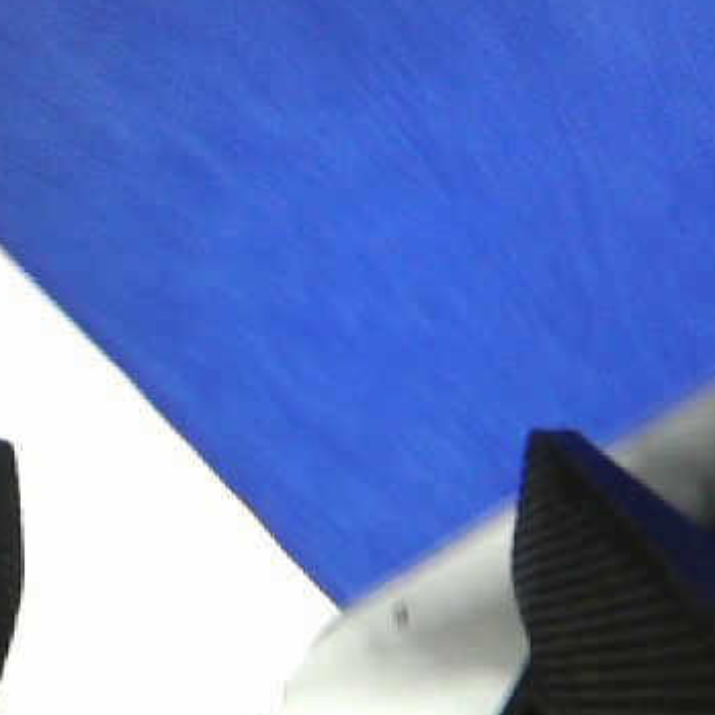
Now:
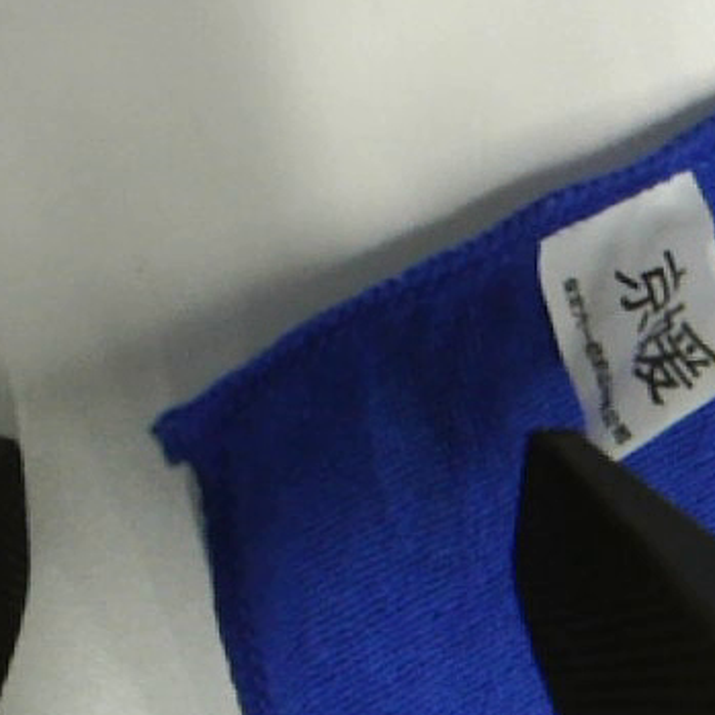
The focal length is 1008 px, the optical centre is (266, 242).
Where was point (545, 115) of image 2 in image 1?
out of view
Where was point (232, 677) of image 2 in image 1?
out of view
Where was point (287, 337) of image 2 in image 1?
out of view
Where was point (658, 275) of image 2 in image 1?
out of view
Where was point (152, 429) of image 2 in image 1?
out of view
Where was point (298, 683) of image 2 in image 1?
out of view
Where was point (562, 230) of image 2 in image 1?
out of view
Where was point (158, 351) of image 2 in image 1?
out of view
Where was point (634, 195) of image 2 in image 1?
out of view
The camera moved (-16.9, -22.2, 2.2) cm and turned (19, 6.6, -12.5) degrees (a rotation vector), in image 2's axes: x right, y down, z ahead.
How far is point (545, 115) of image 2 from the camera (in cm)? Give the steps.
Match in image 1: out of view, so can't triangulate
Depth by eye ≈ 13.6 cm
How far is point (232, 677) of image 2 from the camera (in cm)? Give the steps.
Match in image 1: out of view, so can't triangulate
Depth by eye ≈ 13.5 cm
